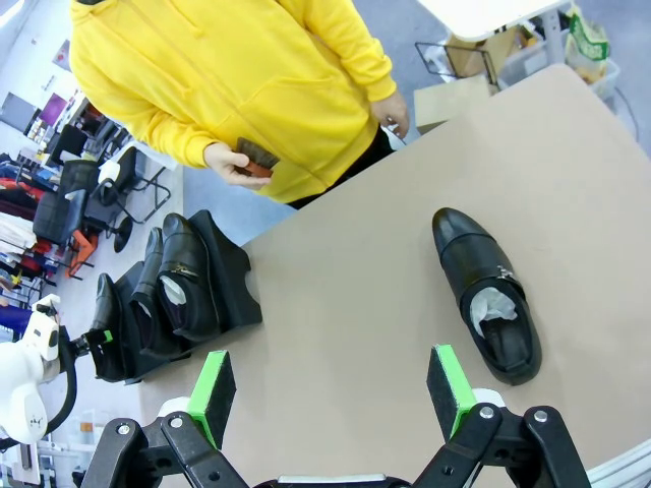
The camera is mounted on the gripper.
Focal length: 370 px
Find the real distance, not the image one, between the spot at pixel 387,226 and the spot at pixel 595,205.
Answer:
33.8 centimetres
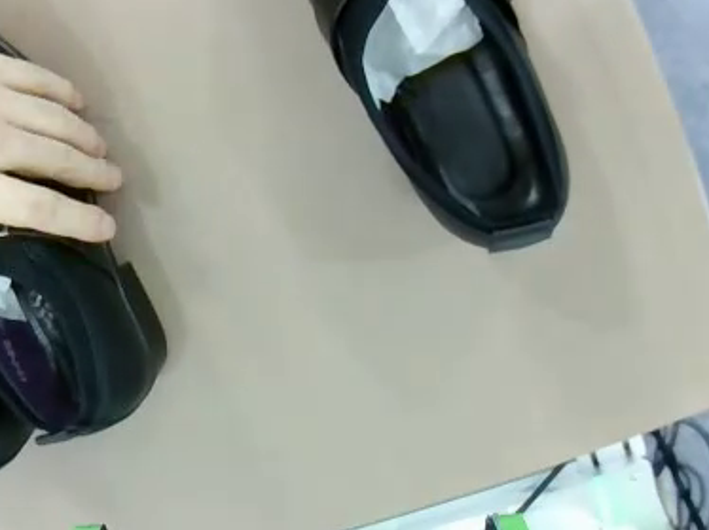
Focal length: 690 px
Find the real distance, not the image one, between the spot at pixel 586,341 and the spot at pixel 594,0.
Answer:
18.7 centimetres
